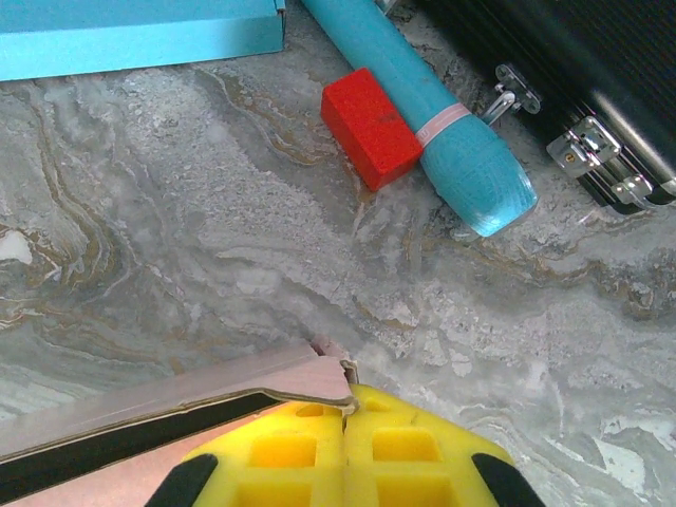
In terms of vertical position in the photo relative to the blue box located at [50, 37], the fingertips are further down.
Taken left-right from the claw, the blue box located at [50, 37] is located 0.155 m left.
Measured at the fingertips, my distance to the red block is 0.172 m.
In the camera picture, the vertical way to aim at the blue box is up.
